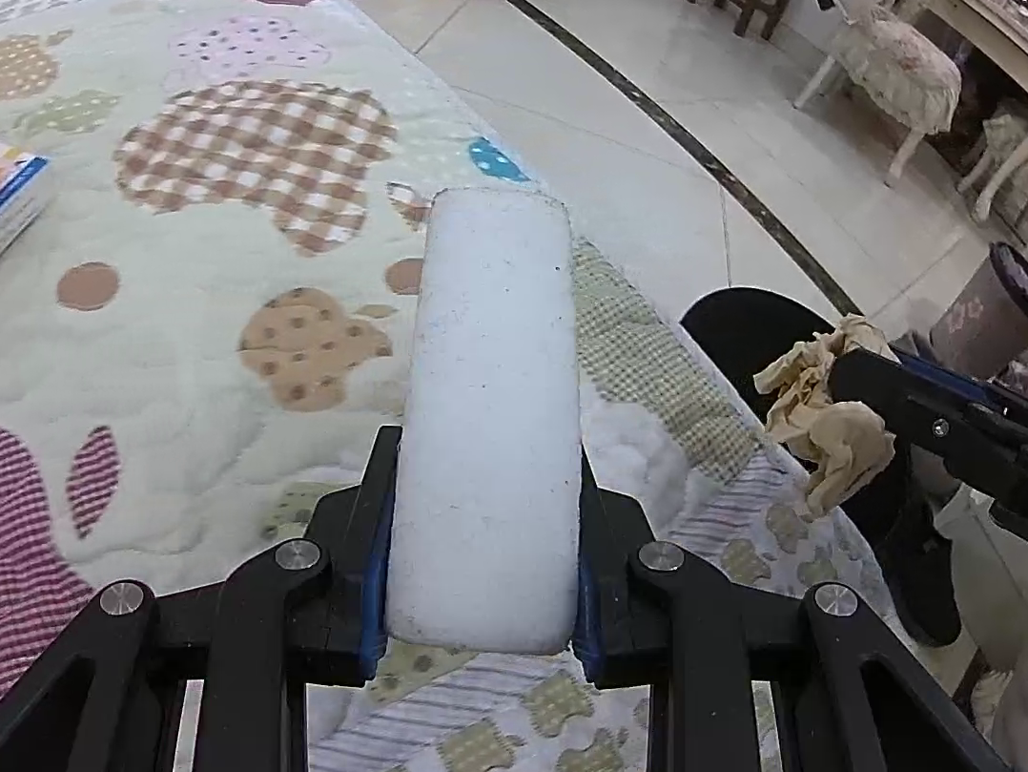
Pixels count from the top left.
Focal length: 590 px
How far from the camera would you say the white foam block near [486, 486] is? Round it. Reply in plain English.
It's about 8cm away.
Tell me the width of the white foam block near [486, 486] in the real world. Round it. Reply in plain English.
About 3cm, judging by the image.
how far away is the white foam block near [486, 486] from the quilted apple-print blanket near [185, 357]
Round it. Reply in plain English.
They're about 13cm apart.
